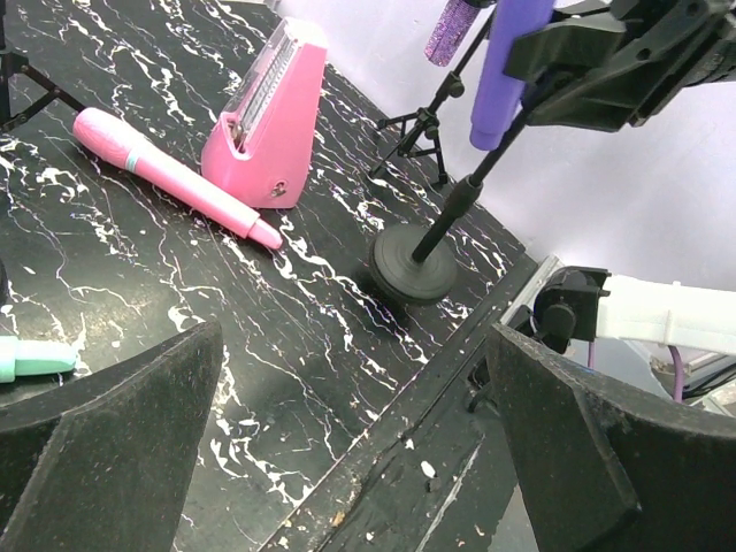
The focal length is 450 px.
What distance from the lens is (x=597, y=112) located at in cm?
34.2

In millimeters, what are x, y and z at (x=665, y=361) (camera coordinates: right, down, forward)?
(516, 138, 752)

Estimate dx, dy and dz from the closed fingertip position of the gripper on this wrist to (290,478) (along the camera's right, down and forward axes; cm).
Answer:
(-5.5, 14.5, 21.8)

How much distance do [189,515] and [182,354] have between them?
0.26 metres

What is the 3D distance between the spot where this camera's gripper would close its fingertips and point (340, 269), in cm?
39.3

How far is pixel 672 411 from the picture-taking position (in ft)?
0.25

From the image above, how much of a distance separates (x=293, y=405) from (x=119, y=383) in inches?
12.99

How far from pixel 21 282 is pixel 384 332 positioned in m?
0.34

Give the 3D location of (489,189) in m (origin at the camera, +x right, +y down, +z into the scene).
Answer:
(0.234, -0.163, 0.812)

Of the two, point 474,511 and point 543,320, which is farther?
point 543,320

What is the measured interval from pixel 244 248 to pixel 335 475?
24.9 cm

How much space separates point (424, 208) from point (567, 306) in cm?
28.8

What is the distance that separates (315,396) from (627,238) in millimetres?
587

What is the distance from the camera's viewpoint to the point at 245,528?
0.33 m

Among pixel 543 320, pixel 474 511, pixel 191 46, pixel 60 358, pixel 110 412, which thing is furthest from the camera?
pixel 191 46

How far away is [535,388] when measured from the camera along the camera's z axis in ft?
0.36

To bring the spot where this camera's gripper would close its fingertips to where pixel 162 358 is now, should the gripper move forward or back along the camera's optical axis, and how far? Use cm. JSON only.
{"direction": "back", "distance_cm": 4.2}

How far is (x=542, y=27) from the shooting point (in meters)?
0.27

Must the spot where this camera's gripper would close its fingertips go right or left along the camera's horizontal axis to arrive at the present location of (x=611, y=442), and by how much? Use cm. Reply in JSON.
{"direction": "right", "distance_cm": 4.6}

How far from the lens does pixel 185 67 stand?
0.64 metres

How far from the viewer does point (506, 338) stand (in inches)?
5.16

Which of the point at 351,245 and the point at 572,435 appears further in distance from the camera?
the point at 351,245

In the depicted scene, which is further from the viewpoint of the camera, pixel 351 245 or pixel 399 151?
pixel 399 151

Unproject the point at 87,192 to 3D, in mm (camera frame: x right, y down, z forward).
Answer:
(-267, -86, 439)

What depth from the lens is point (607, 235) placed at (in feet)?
2.41

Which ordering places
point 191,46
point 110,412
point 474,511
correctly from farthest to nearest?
point 191,46, point 474,511, point 110,412

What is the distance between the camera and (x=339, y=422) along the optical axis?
41.9 centimetres
